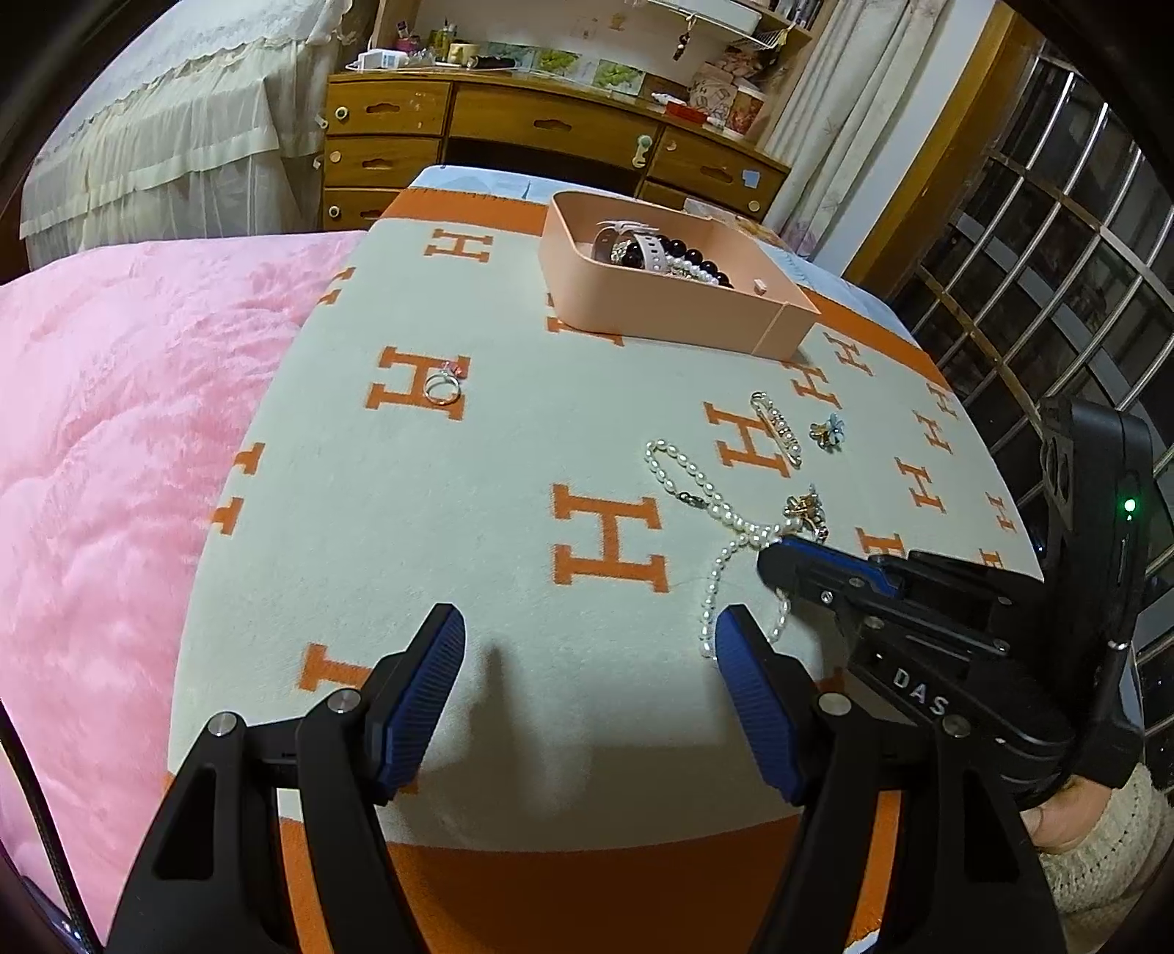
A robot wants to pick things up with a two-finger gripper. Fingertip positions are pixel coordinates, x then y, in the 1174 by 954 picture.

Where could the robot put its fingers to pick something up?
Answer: [[805, 432], [849, 439]]

